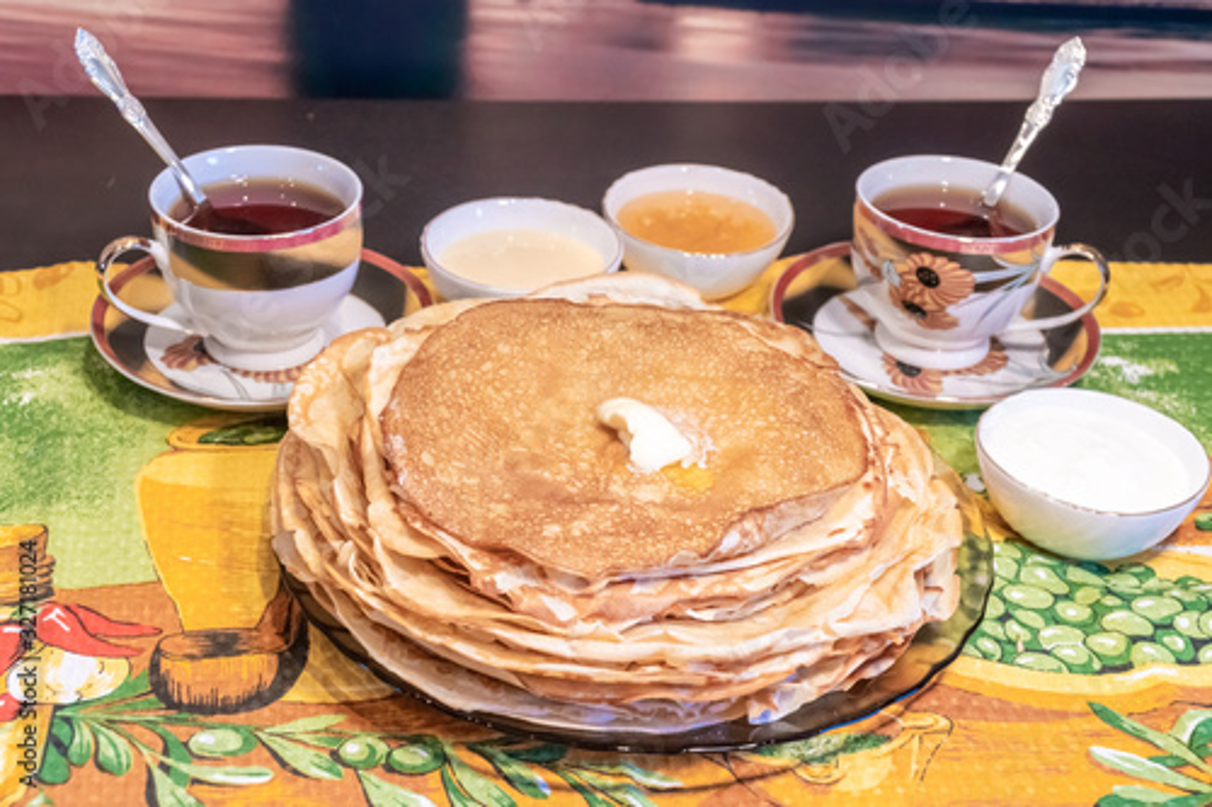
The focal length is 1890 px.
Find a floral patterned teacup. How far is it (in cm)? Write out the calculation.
Pixel: (953, 267)
Edge pixels: (854, 248), (1106, 287)
Apparent size = √((1106 - 854)² + (287 - 248)²) = 255 px
True size ≈ 11.1 cm
Depth = focal length · true size / apparent size = 1890 · 11.1 / 255 = 82.3 cm
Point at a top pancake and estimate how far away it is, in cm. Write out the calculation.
Pixel: (575, 473)
Edge pixels: (386, 430), (861, 439)
Apparent size = √((861 - 386)² + (439 - 430)²) = 475 px
True size ≈ 16.8 cm
Depth = focal length · true size / apparent size = 1890 · 16.8 / 475 = 66.8 cm
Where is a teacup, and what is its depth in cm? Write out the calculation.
Pixel: (253, 262)
Edge pixels: (141, 321), (359, 185)
Apparent size = √((359 - 141)² + (321 - 185)²) = 257 px
True size ≈ 10.6 cm
Depth = focal length · true size / apparent size = 1890 · 10.6 / 257 = 78.0 cm
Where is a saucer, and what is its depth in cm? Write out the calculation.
Pixel: (216, 379)
Edge pixels: (105, 359), (432, 299)
Apparent size = √((432 - 105)² + (359 - 299)²) = 332 px
True size ≈ 14.0 cm
Depth = focal length · true size / apparent size = 1890 · 14.0 / 332 = 79.7 cm
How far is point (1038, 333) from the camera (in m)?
0.859
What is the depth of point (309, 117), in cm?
105.5
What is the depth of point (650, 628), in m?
0.621
